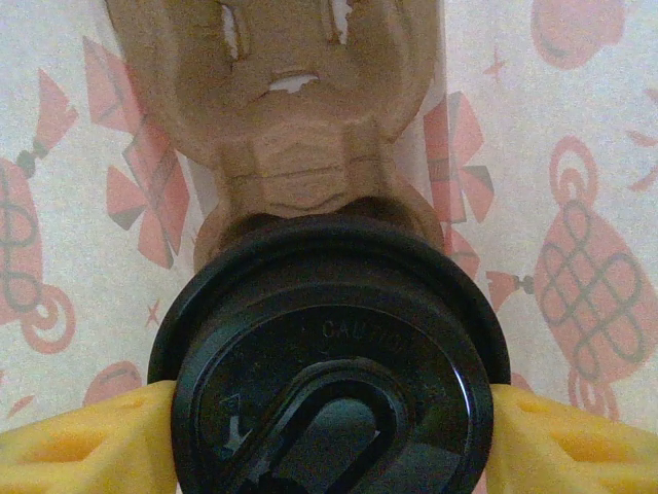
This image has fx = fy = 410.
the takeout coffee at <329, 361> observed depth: 7.7 centimeters.
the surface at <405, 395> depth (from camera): 7.9 centimeters.
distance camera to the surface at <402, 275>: 8.8 centimeters.
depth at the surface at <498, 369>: 9.8 centimeters.
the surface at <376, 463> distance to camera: 8.0 centimeters.
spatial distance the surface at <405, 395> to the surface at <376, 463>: 1.5 centimeters.
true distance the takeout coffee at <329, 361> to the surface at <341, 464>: 2.2 centimeters.
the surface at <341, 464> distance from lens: 8.1 centimeters.
